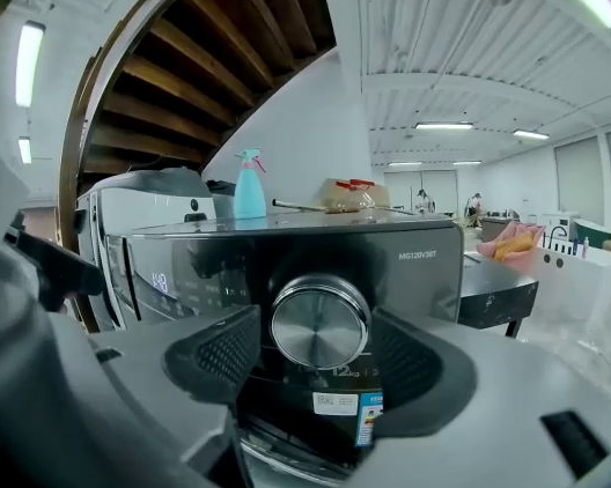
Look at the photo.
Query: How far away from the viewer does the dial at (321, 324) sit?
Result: Looks like 0.100 metres.
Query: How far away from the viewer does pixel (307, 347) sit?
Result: Looks like 0.098 metres.
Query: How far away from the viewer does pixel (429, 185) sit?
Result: Looks like 4.239 metres.
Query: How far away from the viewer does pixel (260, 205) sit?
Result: Looks like 0.425 metres.
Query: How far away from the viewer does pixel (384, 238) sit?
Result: Looks like 0.102 metres.
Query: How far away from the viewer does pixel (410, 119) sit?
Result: Looks like 2.862 metres.
